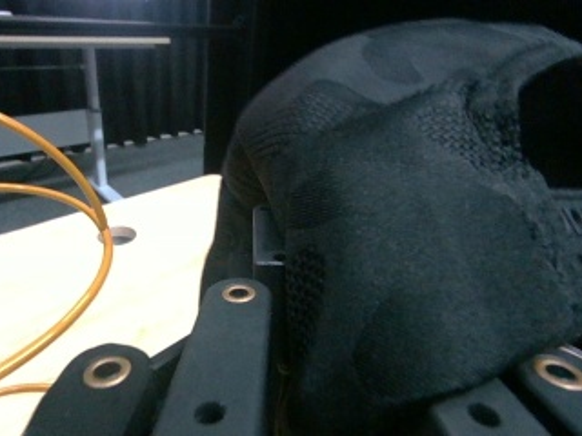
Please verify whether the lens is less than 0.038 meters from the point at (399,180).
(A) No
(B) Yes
(A) No
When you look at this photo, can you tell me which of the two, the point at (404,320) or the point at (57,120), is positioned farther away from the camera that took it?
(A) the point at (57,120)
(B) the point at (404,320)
(A) the point at (57,120)
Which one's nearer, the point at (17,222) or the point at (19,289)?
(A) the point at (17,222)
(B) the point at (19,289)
(B) the point at (19,289)
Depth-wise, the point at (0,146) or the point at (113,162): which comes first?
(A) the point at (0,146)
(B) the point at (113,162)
(A) the point at (0,146)
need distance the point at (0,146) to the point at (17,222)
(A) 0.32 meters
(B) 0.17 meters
(A) 0.32 meters
